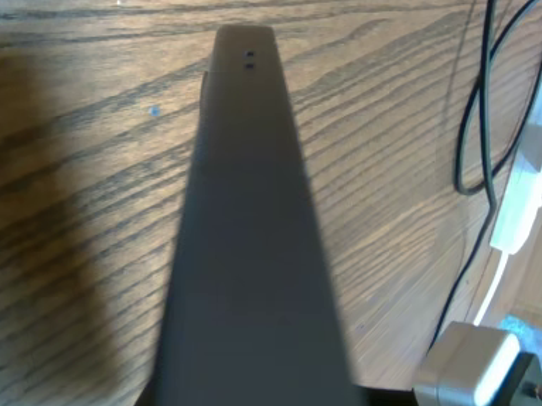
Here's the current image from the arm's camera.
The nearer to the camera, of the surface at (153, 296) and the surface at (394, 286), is the surface at (153, 296).
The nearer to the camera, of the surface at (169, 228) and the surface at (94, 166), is the surface at (94, 166).
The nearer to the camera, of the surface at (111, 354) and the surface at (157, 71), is the surface at (157, 71).
